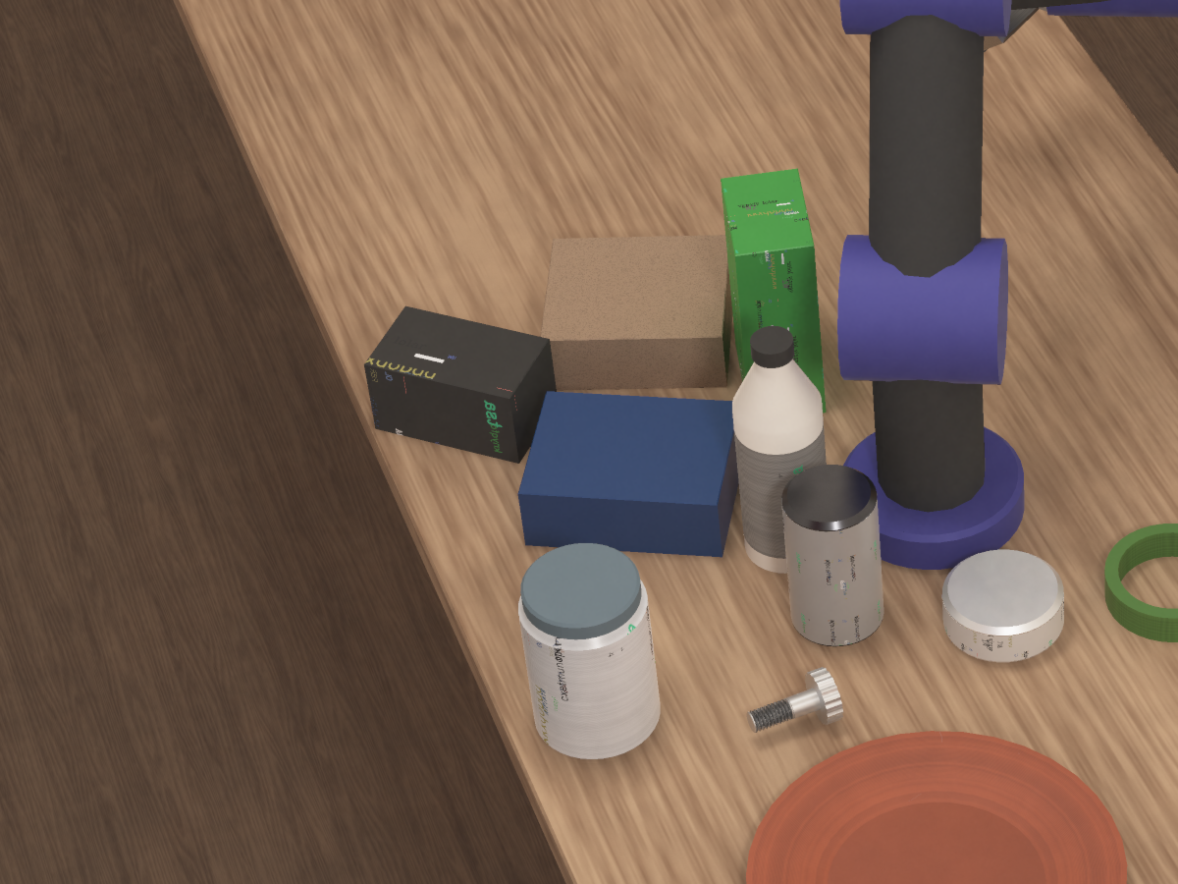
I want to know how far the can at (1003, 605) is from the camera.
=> That's 2.68 meters.
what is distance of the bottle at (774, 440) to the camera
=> About 2.68 meters from the camera.
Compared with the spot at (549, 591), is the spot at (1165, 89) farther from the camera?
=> Yes
